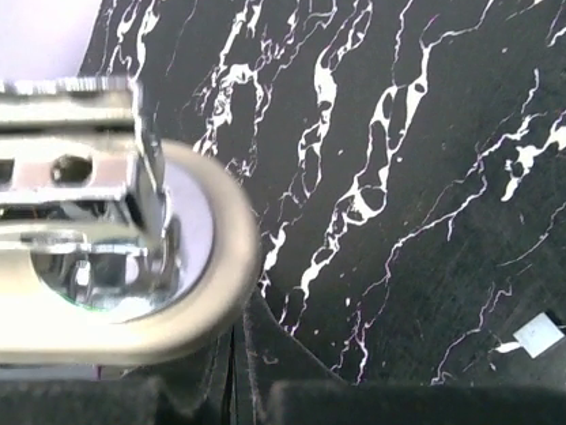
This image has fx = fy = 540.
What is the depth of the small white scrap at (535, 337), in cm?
22.7
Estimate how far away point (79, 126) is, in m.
0.082
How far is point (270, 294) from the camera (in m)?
0.349
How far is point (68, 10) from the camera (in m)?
0.577
